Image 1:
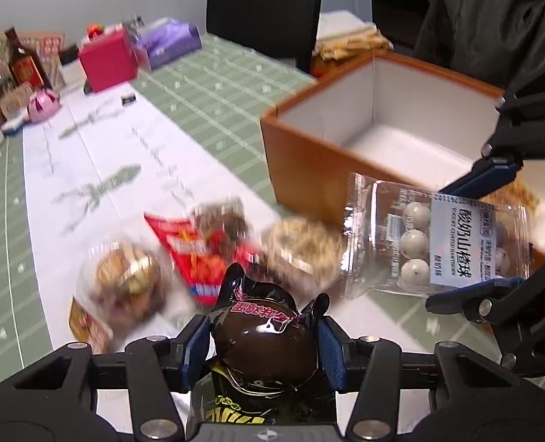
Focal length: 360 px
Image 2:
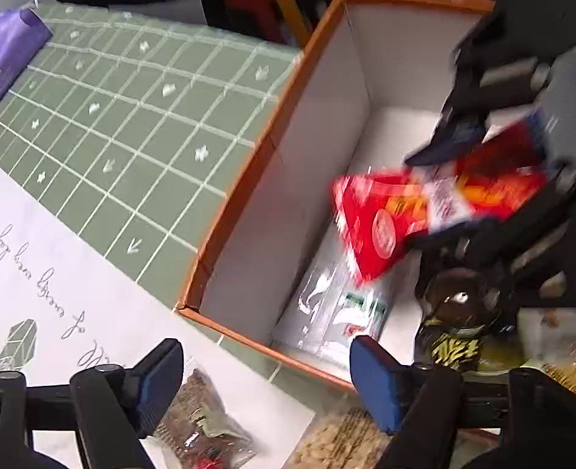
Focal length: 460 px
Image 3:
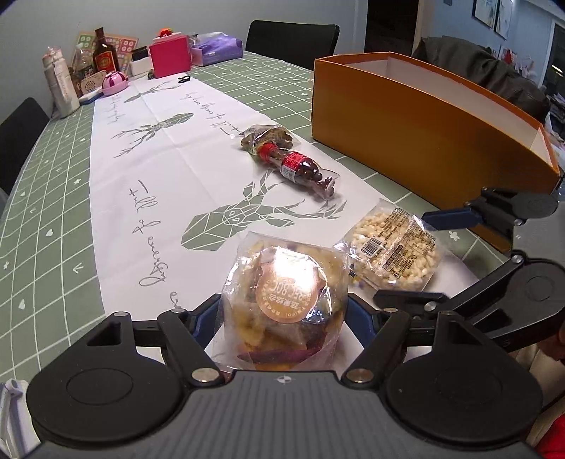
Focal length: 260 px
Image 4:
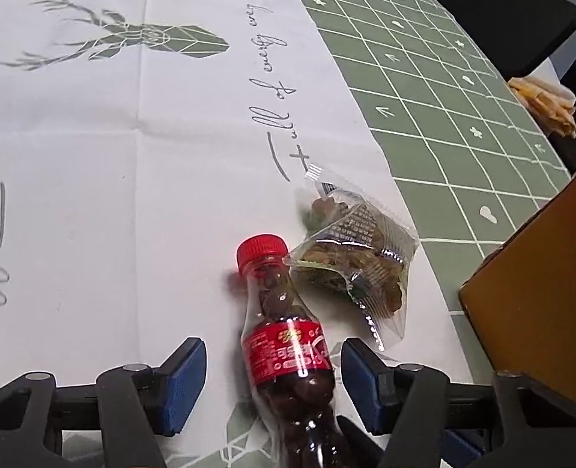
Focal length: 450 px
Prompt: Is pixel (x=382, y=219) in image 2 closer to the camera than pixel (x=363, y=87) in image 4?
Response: Yes.

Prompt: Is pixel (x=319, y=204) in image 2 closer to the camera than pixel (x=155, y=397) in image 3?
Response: No.

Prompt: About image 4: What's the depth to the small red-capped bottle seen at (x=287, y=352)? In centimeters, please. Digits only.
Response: 13.5

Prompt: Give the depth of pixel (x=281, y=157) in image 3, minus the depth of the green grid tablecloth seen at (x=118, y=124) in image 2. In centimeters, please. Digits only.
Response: -16.2

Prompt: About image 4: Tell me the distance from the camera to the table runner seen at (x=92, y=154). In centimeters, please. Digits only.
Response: 20.4

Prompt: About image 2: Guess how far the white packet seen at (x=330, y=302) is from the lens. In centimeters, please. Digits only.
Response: 28.5

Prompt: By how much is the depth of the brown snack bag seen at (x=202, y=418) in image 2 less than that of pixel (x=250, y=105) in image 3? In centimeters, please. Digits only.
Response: 18.0

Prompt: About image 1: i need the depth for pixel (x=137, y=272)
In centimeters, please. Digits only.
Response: 31.1

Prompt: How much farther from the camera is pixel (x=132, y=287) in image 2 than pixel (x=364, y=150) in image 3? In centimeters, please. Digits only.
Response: 4.9

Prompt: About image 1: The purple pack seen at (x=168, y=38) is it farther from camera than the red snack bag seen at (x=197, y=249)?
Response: Yes.

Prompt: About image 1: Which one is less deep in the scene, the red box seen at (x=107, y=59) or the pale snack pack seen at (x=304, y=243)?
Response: pale snack pack

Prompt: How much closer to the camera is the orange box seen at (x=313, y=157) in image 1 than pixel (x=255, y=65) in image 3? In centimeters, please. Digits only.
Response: 31.3

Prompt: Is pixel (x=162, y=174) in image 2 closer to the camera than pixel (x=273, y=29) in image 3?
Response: Yes.

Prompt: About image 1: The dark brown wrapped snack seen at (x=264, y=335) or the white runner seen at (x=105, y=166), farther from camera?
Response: white runner

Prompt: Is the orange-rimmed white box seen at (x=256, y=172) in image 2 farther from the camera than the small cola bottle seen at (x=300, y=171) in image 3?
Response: No.

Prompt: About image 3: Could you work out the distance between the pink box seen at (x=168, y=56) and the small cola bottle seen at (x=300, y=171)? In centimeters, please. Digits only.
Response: 68.2

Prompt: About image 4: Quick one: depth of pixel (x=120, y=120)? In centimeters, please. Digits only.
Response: 22.5

